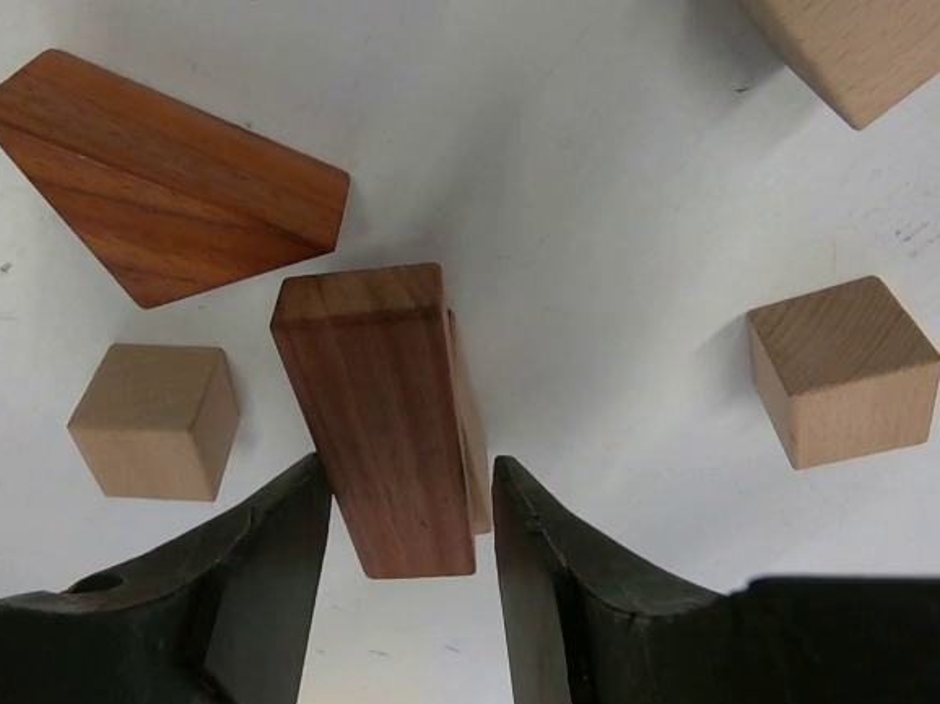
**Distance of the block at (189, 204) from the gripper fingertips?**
About 74 millimeters straight-line.

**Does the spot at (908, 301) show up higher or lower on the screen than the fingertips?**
The spot at (908, 301) is higher in the image.

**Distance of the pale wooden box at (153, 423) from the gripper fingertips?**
About 62 millimeters straight-line.

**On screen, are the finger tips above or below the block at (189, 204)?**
The finger tips appear below the block at (189, 204) in the photo.

